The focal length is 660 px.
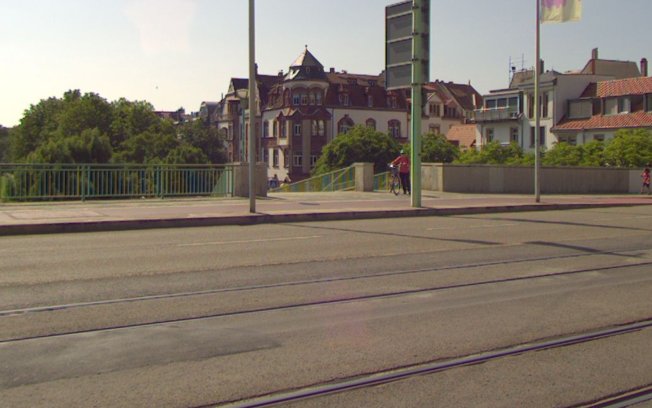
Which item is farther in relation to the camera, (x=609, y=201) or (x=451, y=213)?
(x=609, y=201)

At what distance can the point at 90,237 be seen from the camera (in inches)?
455

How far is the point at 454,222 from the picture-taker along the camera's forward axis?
15.1m

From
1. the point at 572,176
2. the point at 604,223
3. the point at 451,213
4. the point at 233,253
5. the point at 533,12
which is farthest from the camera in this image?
the point at 572,176

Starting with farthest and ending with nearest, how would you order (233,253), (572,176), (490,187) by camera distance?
1. (572,176)
2. (490,187)
3. (233,253)

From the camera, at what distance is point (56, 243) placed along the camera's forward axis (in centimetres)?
1056

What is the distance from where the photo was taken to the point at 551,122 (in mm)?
60116

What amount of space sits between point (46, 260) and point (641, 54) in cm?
8465

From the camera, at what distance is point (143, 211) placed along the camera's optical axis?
14929 mm

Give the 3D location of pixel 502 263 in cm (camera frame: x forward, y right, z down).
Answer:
(885, 229, 74)

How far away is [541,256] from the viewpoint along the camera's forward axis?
9638 mm

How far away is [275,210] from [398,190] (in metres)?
8.34

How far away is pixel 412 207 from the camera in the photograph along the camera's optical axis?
19.1 metres

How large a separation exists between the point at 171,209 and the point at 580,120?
1957 inches

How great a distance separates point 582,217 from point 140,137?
180 feet

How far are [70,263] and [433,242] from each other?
592 cm

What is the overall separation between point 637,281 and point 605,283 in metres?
0.50

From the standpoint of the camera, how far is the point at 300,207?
55.5 ft

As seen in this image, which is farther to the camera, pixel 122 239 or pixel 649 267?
pixel 122 239

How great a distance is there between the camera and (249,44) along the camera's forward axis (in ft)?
53.9

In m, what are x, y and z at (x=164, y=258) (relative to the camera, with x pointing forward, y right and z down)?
(9.16, -2.29, 0.74)

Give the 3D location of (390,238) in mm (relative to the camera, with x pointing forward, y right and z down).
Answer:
(11910, 1132, 581)

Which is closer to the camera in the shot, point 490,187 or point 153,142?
point 490,187
